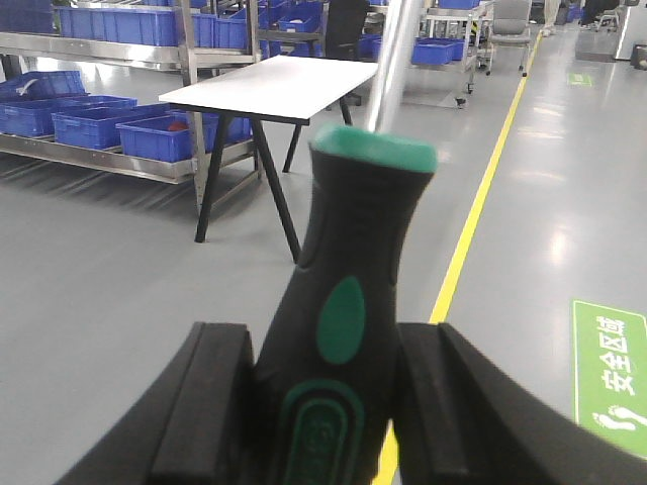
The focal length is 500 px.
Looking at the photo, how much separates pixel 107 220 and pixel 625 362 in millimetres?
2337

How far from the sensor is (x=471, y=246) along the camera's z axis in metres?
2.377

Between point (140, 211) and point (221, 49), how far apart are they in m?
0.949

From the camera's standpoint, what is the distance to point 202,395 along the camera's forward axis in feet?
0.271

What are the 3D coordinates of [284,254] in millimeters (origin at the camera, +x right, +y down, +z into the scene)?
(-171, 128, 2286)

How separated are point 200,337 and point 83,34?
2785mm

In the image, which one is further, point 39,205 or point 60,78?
point 60,78

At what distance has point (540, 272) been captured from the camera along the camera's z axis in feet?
7.158

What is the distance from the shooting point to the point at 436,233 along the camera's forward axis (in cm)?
248.3

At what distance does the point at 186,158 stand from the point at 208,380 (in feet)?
8.032

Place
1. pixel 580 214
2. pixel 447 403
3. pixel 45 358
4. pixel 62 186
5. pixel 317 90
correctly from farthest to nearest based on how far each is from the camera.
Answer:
pixel 62 186
pixel 580 214
pixel 317 90
pixel 45 358
pixel 447 403

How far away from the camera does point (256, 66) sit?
2626 millimetres

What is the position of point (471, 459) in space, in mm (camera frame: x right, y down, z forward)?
(23, 36, 78)

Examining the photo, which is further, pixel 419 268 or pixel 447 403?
pixel 419 268

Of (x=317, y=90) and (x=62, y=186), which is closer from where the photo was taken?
(x=317, y=90)

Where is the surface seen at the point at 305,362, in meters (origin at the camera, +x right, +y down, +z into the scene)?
(-0.003, 0.026, 0.095)

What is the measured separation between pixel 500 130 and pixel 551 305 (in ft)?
7.893

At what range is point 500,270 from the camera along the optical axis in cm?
219.3

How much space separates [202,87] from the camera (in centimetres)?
213.5

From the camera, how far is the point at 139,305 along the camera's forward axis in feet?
6.351

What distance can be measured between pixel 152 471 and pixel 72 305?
2.114m

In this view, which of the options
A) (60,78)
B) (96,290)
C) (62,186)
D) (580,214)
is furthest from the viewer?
(60,78)

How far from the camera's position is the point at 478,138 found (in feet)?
12.645
